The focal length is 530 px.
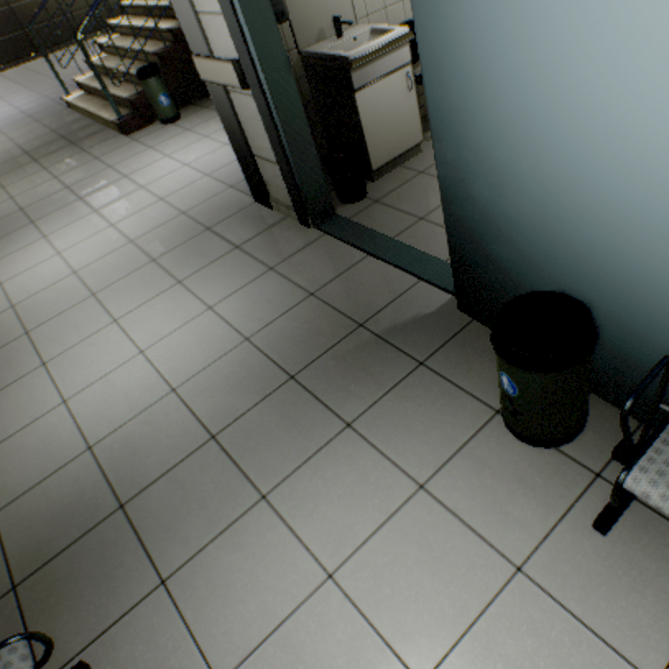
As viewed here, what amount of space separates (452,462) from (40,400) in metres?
2.53

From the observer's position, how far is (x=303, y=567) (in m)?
2.09

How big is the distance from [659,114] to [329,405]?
1.87 meters

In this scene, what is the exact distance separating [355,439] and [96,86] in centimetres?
752

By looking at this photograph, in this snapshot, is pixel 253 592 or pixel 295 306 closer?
pixel 253 592

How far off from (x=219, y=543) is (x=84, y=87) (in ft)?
27.5

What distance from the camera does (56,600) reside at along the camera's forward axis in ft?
7.61

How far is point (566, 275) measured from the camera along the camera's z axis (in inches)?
77.5

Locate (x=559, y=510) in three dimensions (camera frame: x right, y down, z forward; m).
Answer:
(0.87, 0.67, 1.95)

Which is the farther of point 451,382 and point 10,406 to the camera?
point 10,406

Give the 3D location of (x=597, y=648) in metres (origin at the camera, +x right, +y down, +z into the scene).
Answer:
(0.84, 1.00, 1.60)

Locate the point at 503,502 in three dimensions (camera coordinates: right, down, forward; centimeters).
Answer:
(68, 66, 204)

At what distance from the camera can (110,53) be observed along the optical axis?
27.4 feet

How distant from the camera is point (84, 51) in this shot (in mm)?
6342

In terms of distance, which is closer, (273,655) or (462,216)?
(273,655)

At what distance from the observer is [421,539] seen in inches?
79.9

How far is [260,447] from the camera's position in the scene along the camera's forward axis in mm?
2596

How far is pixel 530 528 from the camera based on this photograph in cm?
193

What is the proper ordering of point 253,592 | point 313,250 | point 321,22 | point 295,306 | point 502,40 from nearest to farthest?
point 502,40 < point 253,592 < point 295,306 < point 313,250 < point 321,22

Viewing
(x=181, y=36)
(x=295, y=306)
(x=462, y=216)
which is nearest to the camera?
(x=462, y=216)

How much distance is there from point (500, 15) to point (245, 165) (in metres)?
2.97

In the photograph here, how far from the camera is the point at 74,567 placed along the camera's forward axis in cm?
241

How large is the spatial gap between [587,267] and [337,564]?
4.85ft
